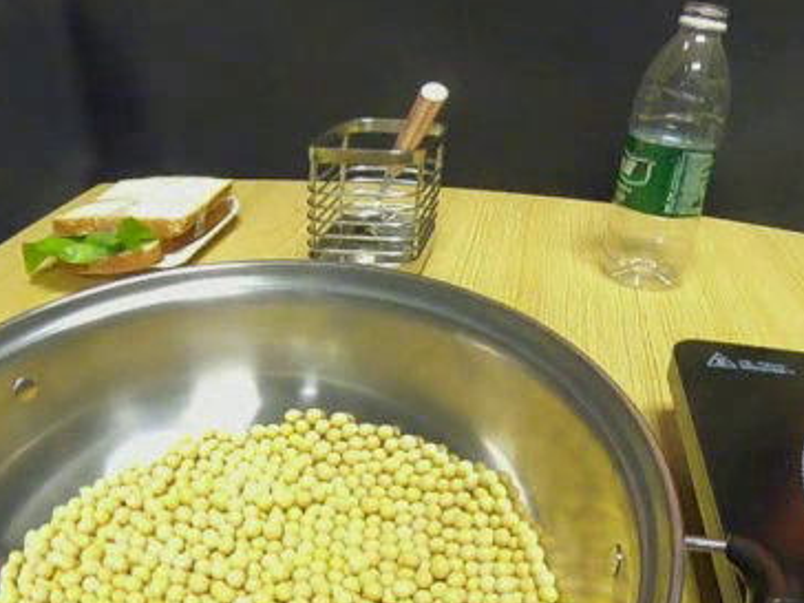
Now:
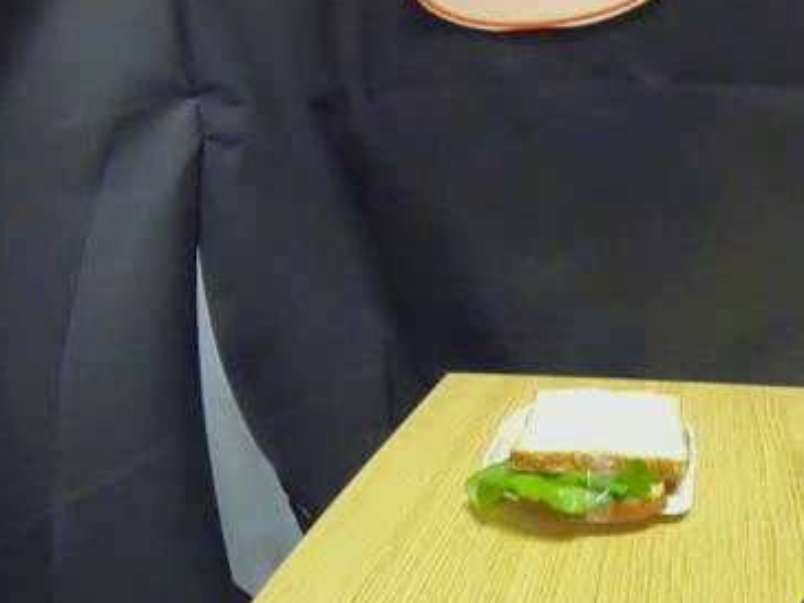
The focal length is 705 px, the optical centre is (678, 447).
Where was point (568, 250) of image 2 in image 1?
[216, 80]
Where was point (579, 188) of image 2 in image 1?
[230, 26]
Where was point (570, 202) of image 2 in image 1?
[222, 38]
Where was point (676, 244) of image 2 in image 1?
[303, 69]
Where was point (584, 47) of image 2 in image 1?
out of view
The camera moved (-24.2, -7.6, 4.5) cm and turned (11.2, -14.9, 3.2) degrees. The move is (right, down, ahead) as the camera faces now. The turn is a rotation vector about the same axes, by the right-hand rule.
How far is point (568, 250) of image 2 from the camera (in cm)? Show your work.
Match in image 1: (216, 80)
Lens distortion: too large to triangulate
Depth ≈ 67.8 cm
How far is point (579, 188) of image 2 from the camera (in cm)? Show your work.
Match in image 1: (230, 26)
Lens distortion: too large to triangulate
Depth ≈ 64.3 cm
